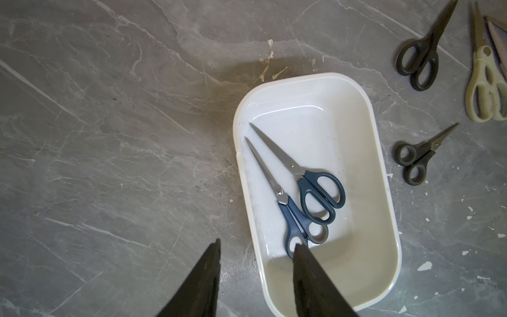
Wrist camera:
the navy scissors near <291, 211> left-right offset:
right by 5.1 centimeters
the black scissors near <421, 152> left-right offset:
right by 26.2 centimeters
fingertips to the navy scissors near <291, 211> along approach axis:
12.5 centimeters
end effector to the black scissors near <421, 152> axial:
18.6 centimeters
